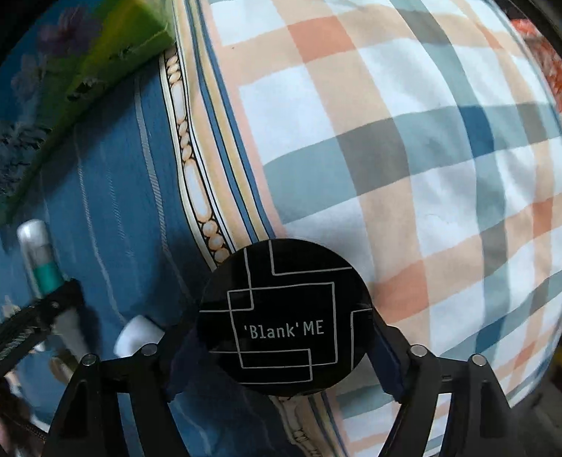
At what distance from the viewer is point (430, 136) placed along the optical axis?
0.09m

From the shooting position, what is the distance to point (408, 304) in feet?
0.36

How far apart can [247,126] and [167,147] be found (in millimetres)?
47

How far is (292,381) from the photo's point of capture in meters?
0.09

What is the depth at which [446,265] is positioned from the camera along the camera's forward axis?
0.10 metres

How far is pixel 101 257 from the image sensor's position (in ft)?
0.40

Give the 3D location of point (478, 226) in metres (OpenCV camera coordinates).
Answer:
(0.115, -0.003, 0.096)

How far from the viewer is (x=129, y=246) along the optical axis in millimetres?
118

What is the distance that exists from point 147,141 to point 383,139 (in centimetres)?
12.8

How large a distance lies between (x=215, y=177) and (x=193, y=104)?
0.04 meters

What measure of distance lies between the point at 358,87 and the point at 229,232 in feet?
0.33

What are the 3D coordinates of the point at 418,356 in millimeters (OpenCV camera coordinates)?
(50, 46, 62)

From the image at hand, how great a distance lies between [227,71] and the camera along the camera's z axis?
10.0cm

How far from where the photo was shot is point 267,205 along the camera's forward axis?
0.358 ft

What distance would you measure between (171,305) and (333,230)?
10.3 centimetres

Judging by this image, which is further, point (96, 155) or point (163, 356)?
point (96, 155)

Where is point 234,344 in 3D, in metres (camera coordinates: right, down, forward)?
(-0.022, 0.054, 0.095)

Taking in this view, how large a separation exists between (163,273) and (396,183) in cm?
13.5

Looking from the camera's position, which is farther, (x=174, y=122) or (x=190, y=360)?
(x=174, y=122)

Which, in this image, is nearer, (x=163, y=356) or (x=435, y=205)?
(x=163, y=356)

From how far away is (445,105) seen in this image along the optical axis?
0.09 m
